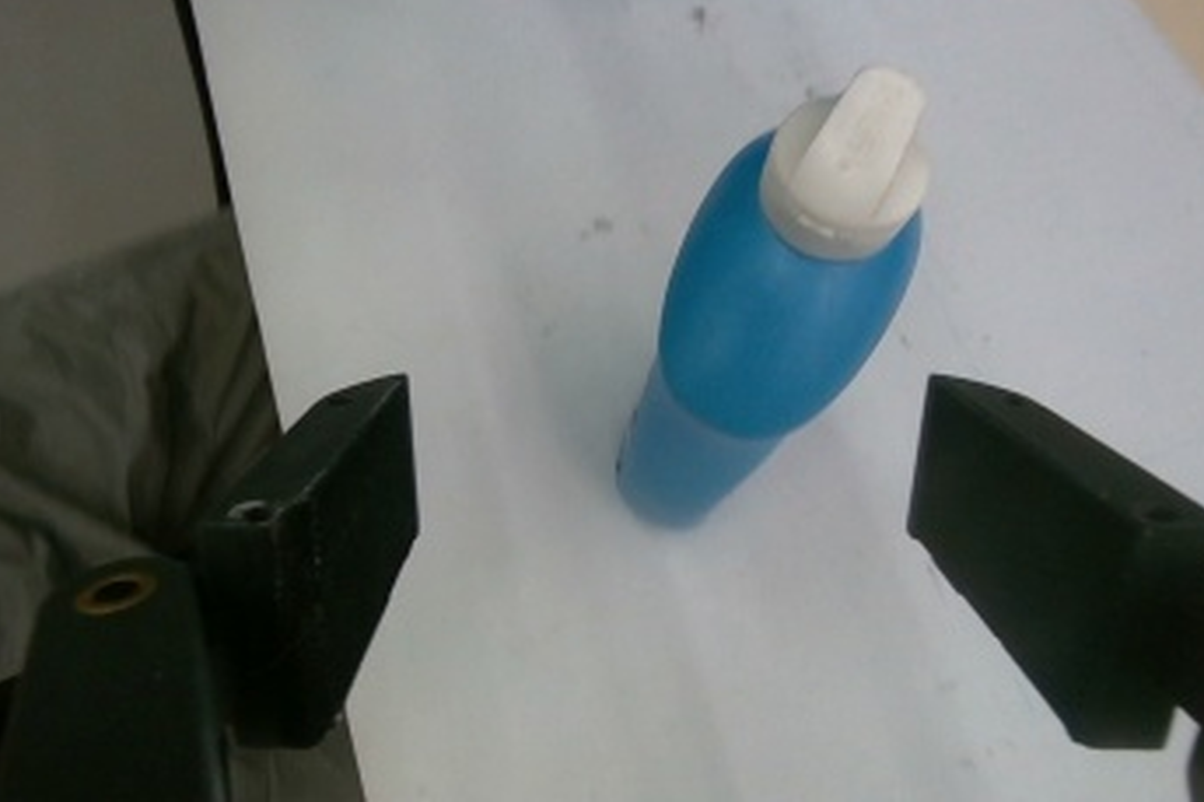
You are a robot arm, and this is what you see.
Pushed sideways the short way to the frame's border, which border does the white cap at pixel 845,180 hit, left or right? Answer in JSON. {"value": "right"}
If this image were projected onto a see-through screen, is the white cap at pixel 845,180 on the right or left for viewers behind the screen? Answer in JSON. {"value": "left"}
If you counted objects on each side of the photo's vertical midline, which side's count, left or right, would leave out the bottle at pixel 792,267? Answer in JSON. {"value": "left"}
